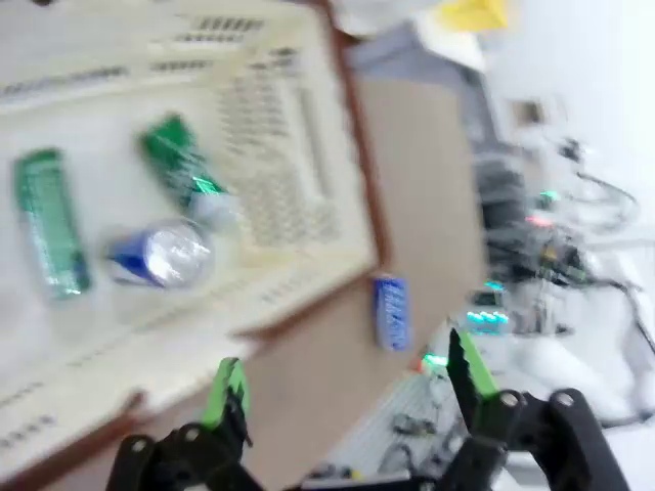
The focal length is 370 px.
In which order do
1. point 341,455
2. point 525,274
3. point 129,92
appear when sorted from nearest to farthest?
point 129,92 → point 341,455 → point 525,274

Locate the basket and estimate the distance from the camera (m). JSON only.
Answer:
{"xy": [358, 205], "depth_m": 0.309}

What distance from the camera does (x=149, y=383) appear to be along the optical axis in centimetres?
18.1

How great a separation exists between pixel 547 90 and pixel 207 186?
13.744 ft

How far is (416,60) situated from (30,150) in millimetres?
3063

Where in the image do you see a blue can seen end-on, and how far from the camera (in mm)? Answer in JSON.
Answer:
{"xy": [165, 255], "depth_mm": 263}

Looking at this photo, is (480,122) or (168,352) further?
(480,122)

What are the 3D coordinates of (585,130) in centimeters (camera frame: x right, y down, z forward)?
(272.1, -128.8, 309.8)

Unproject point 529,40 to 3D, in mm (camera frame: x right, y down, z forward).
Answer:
(2195, -2311, 3149)

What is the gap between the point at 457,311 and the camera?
0.915 meters

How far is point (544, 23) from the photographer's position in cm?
294.9

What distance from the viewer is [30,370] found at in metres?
0.246

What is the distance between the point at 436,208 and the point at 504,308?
250.3 centimetres

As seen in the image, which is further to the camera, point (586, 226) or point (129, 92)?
point (586, 226)

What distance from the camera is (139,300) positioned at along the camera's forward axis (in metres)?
0.345

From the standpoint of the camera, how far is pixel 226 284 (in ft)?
1.305

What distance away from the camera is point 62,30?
0.536 ft

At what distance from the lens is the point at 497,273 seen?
2.841 metres

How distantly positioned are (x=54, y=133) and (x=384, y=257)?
33.8 centimetres
